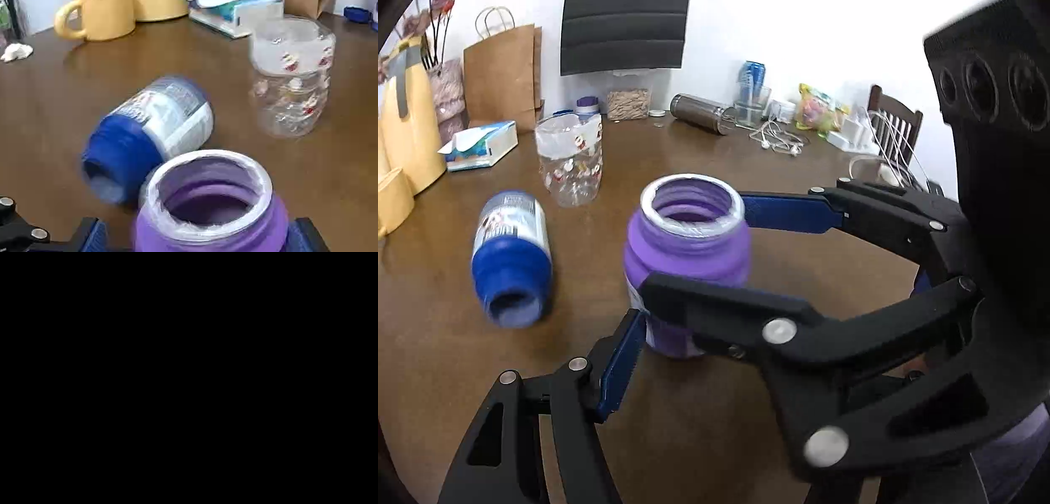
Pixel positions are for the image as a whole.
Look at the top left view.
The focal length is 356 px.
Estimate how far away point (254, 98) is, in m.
0.307
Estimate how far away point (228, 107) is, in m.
0.355
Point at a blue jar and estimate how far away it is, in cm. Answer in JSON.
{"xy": [149, 135], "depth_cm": 21.6}
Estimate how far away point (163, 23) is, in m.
0.610
